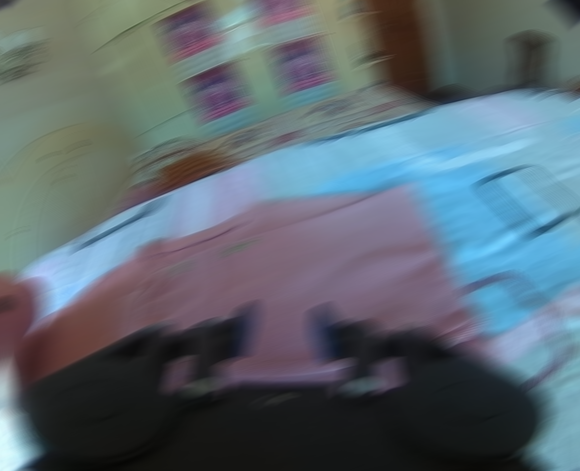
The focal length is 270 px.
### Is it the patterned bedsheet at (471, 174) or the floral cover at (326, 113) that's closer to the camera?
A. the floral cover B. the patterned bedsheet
B

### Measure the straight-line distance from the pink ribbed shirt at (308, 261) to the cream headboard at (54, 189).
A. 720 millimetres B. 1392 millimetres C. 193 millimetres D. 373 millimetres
B

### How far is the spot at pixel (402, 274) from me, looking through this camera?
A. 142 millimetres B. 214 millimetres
B

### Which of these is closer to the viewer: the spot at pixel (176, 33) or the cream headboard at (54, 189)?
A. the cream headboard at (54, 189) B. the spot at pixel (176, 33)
A

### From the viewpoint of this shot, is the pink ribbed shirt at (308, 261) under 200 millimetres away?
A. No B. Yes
A

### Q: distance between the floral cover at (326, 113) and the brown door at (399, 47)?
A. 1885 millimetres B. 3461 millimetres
A

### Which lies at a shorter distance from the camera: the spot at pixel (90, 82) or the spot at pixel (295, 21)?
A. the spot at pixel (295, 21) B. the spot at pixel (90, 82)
B

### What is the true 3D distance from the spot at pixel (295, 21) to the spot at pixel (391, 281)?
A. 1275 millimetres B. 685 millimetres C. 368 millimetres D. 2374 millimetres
D

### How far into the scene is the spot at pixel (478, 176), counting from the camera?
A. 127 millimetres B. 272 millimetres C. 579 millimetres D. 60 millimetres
B

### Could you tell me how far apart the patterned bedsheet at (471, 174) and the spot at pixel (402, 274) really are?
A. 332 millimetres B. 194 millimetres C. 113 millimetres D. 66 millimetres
B

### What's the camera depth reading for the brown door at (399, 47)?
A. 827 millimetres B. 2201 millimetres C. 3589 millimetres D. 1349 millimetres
B

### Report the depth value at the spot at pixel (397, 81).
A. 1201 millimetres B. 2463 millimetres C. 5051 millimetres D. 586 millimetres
B

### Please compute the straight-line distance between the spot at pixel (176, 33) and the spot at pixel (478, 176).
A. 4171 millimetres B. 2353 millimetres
B

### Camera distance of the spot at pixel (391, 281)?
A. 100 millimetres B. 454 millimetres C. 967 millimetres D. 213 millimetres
D

